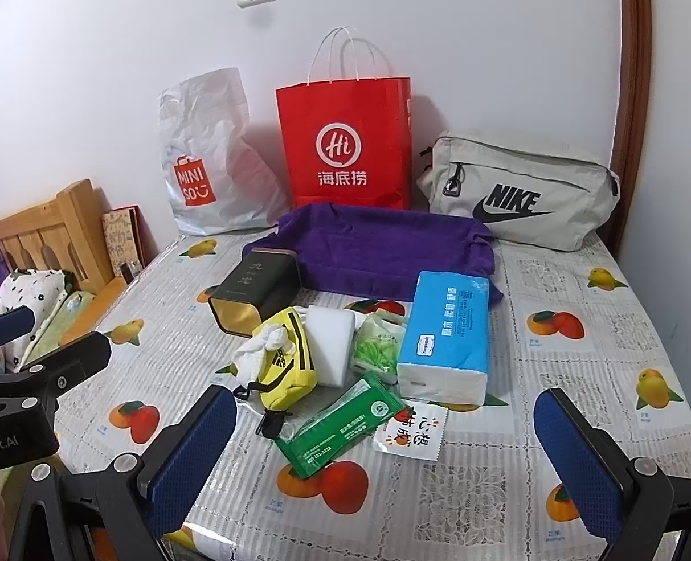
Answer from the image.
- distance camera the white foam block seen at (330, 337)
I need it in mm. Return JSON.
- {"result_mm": 357}
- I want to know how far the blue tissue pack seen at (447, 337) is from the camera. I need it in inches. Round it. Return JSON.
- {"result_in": 13}
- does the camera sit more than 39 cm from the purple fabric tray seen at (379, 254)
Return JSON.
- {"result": true}
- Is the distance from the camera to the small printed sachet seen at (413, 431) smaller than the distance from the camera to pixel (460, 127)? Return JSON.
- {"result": true}
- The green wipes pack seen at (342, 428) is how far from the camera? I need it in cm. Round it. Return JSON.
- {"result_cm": 32}
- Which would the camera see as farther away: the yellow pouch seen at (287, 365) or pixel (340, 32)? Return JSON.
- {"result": "pixel (340, 32)"}
